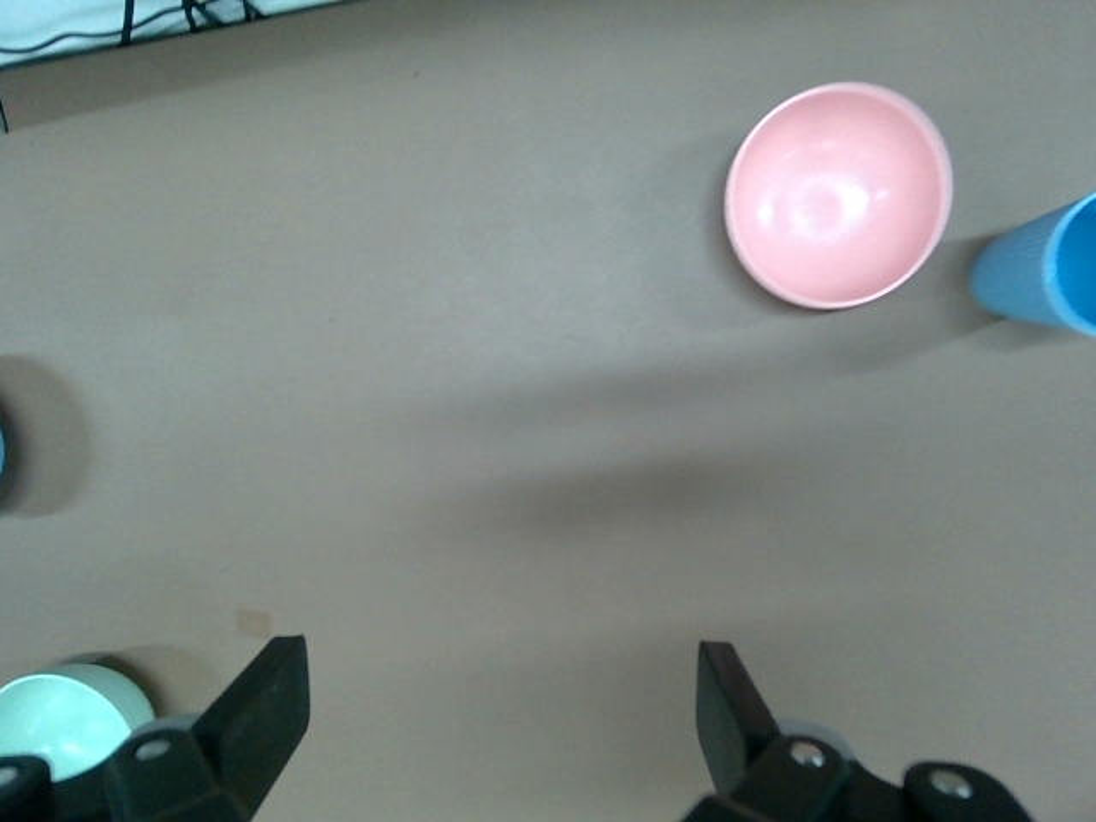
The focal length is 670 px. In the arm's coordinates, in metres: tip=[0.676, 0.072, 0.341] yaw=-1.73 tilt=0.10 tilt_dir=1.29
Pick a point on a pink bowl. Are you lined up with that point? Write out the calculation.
Pink bowl: at (839, 184)
Where the gripper would land: (579, 445)
Error right in the picture ≈ 0.179 m
Error up in the picture ≈ 0.183 m
Picture right, in the arm's axes = (cos(yaw), sin(yaw)) = (cos(-1.73), sin(-1.73)) = (-0.159, -0.987)
Picture up, in the arm's axes = (-sin(yaw), cos(yaw)) = (0.987, -0.159)
Move = error right × picture right + error up × picture up = 0.179 × (-0.159, -0.987) + 0.183 × (0.987, -0.159) = (0.152, -0.206) m
New position = tip + move = (0.676, 0.072) + (0.152, -0.206) = (0.828, -0.134) m
Length of the move = √(0.152² + (-0.206)²) = 0.256 m
Lined up (within 0.02 m)? 0.256 ≥ 0.02, so no
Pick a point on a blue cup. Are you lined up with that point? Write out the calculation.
Blue cup: at (1033, 274)
Where the gripper would land: (579, 445)
Error right in the picture ≈ 0.264 m
Error up in the picture ≈ 0.113 m
Picture right, in the arm's axes = (cos(yaw), sin(yaw)) = (cos(-1.73), sin(-1.73)) = (-0.159, -0.987)
Picture up, in the arm's axes = (-sin(yaw), cos(yaw)) = (0.987, -0.159)
Move = error right × picture right + error up × picture up = 0.264 × (-0.159, -0.987) + 0.113 × (0.987, -0.159) = (0.070, -0.279) m
New position = tip + move = (0.676, 0.072) + (0.070, -0.279) = (0.746, -0.207) m
Length of the move = √(0.070² + (-0.279)²) = 0.288 m
Lined up (within 0.02 m)? 0.288 ≥ 0.02, so no
